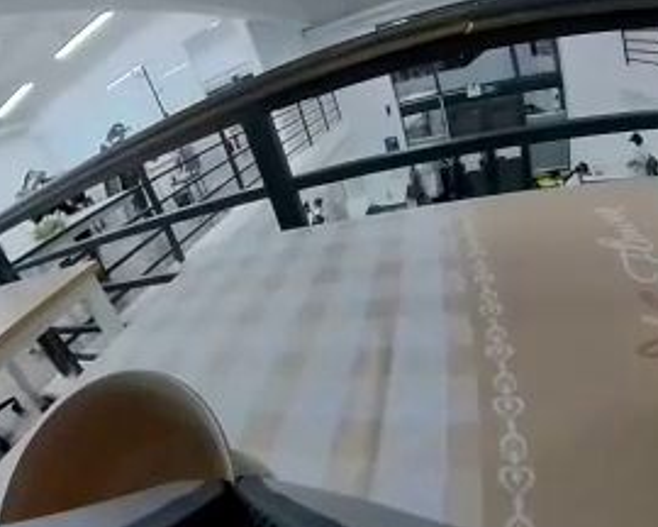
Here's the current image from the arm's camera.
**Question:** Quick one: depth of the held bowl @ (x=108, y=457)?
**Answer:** Estimated at 12.6 cm.

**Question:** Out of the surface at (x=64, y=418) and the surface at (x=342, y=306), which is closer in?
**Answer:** It's the surface at (x=64, y=418).

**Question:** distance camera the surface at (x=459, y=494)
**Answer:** That's 19.1 cm.

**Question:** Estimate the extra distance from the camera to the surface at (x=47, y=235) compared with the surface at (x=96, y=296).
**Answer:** It's 87.3 cm farther away.

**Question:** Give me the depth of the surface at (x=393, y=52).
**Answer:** About 60.8 cm.

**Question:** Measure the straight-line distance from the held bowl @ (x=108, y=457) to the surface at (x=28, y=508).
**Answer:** Roughly 4.7 cm in a straight line.

